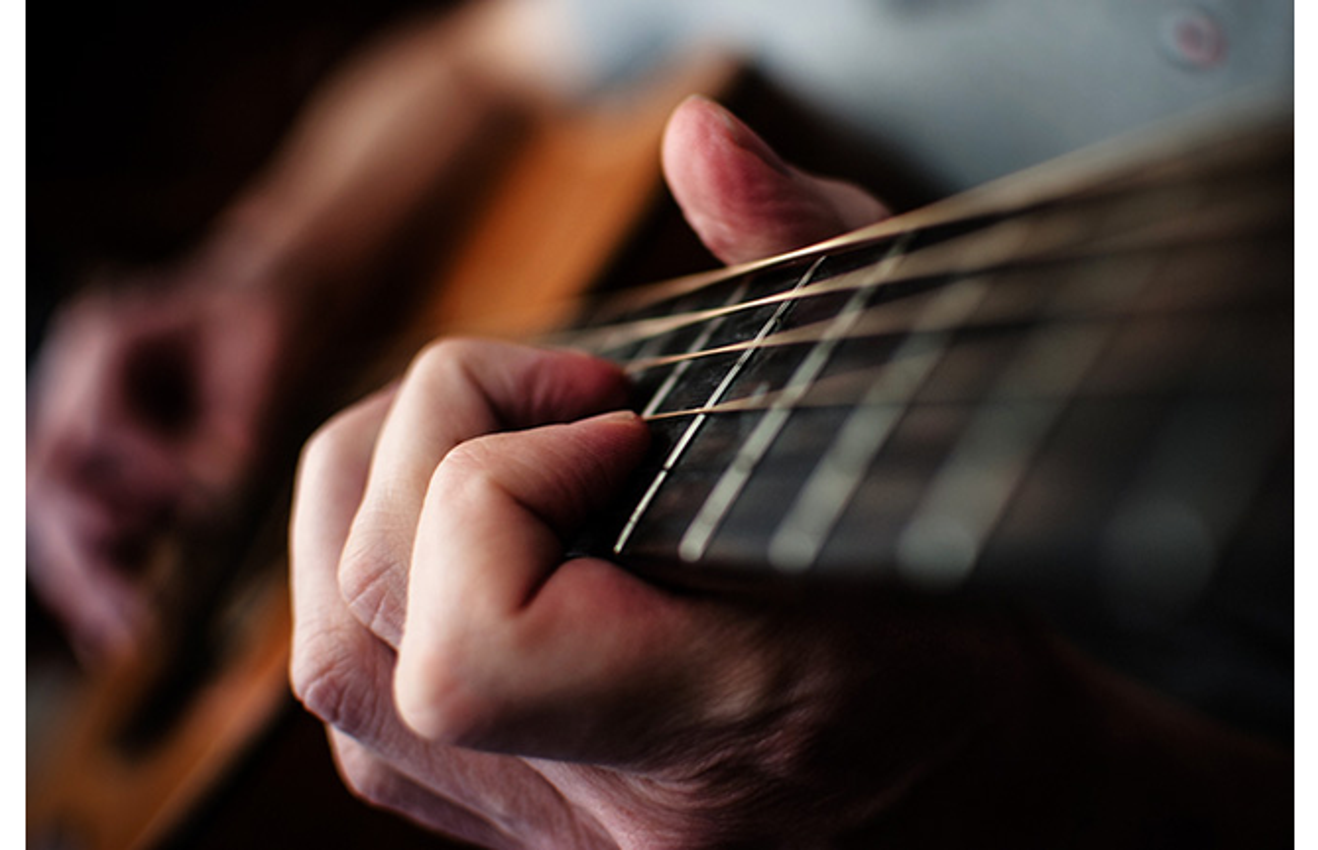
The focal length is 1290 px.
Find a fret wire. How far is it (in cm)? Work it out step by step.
Location: (998, 449)
Opposite edges: (911, 579), (1147, 264)
Size in the image = √((1147 - 911)² + (579 - 264)²) = 394 px
Real size ≈ 4.3 cm
Distance = focal length × real size / size in the image = 1290 × 4.3 / 394 = 14.1 cm
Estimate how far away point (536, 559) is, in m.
0.185
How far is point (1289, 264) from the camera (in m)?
0.134
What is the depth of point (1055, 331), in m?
0.145
